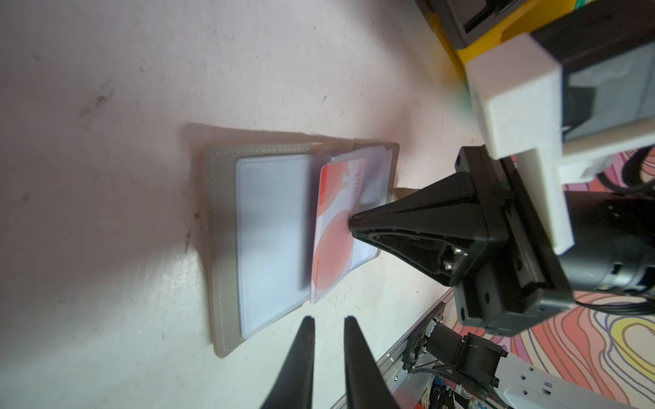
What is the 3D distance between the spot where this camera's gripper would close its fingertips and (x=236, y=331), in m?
0.06

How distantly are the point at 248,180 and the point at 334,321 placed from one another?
16.1 cm

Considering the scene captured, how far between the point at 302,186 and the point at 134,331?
93 mm

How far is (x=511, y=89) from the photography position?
0.239 feet

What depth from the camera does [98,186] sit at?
0.242 ft

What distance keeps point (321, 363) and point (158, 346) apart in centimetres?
15.7

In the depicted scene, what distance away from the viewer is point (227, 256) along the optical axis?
108mm

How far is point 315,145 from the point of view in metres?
0.13

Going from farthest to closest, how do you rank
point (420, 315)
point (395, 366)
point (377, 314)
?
point (420, 315)
point (395, 366)
point (377, 314)

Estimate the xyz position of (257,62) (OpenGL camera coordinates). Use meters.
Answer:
(-0.030, 0.054, -0.096)

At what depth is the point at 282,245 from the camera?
0.420ft

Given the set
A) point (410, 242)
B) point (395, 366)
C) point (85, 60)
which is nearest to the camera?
point (85, 60)

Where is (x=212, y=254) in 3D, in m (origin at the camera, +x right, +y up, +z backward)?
(-0.053, -0.023, -0.103)

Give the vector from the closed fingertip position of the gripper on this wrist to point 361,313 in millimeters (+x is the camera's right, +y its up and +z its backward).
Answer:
(35, -62, -153)

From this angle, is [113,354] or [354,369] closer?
[354,369]

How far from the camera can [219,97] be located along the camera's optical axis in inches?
3.55

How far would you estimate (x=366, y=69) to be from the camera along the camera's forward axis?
0.14 m

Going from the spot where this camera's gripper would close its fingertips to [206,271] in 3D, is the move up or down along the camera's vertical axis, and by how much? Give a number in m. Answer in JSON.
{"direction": "up", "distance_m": 0.020}

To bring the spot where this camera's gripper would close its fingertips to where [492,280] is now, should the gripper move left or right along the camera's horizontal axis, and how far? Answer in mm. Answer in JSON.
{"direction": "right", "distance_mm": 93}

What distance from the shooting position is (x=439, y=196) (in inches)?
5.55

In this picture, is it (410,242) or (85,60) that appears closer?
(85,60)

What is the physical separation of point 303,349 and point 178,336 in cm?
7.3

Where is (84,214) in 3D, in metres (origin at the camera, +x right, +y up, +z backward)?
(-0.079, -0.004, -0.074)

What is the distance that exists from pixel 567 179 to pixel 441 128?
18.5cm

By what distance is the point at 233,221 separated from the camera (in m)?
0.11

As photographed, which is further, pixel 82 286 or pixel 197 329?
pixel 197 329

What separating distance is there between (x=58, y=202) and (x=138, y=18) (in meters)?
0.06
